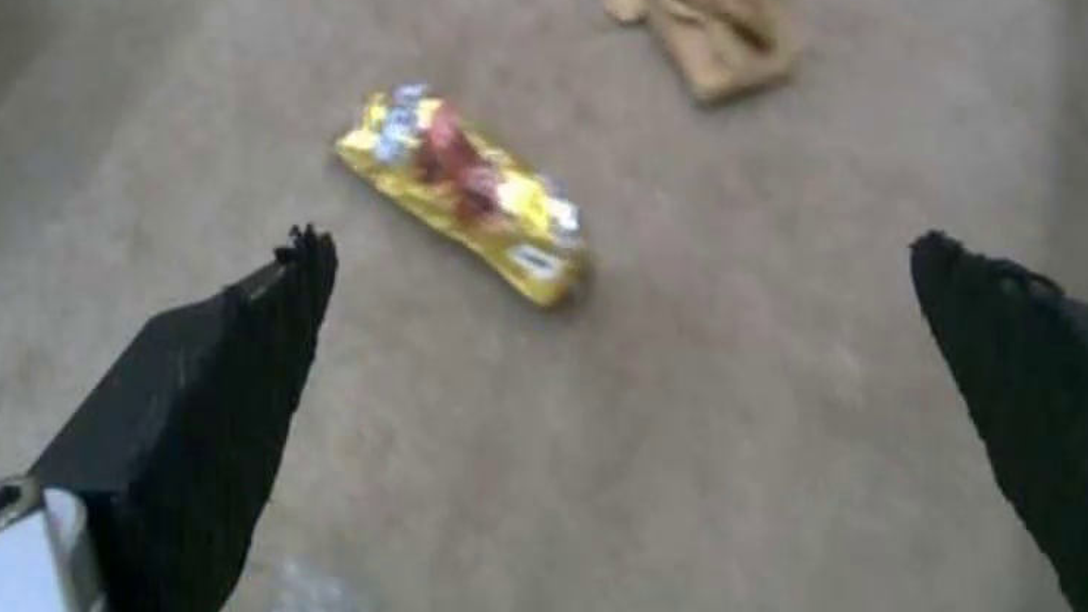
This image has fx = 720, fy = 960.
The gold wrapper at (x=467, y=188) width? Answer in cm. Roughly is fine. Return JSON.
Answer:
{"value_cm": 6}
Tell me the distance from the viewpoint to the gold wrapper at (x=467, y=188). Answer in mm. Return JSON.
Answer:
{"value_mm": 478}
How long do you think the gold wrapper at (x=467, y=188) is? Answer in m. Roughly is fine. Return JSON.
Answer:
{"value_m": 0.19}
